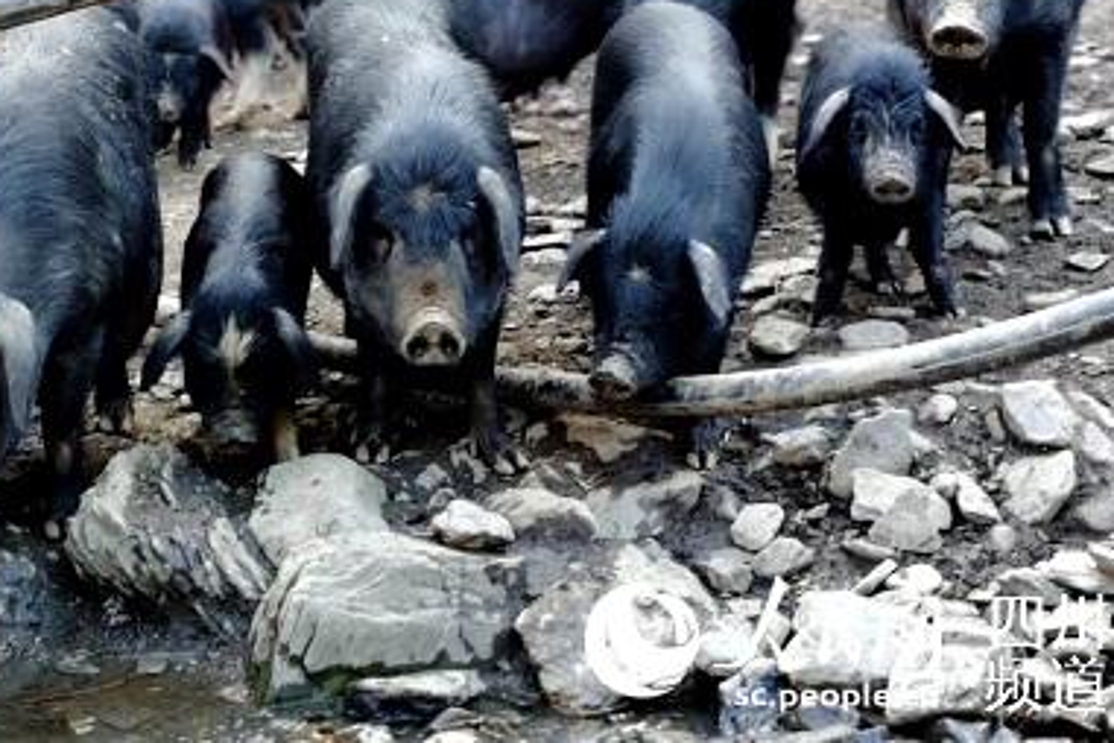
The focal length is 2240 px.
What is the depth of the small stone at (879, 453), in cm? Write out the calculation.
Opposite edges: (825, 470), (916, 434)
True size ≈ 20.2 cm
Apparent size = sqrt((916 - 825)^2 + (470 - 434)^2) = 98 px
Distance from the camera = focal length * true size / apparent size = 2240 * 20.2 / 98 = 461.7 cm
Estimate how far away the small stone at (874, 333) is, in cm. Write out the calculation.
Opposite edges: (839, 338), (908, 329)
True size ≈ 16.1 cm
Apparent size = sqrt((908 - 839)^2 + (338 - 329)^2) = 70 px
Distance from the camera = focal length * true size / apparent size = 2240 * 16.1 / 70 = 515.2 cm
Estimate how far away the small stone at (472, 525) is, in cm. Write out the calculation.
Opposite edges: (430, 518), (515, 536)
True size ≈ 17.5 cm
Apparent size = sqrt((515 - 430)^2 + (536 - 518)^2) = 87 px
Distance from the camera = focal length * true size / apparent size = 2240 * 17.5 / 87 = 450.6 cm
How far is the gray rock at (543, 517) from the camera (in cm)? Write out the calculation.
Opposite edges: (490, 508), (594, 515)
True size ≈ 21.2 cm
Apparent size = sqrt((594 - 490)^2 + (515 - 508)^2) = 104 px
Distance from the camera = focal length * true size / apparent size = 2240 * 21.2 / 104 = 456.6 cm
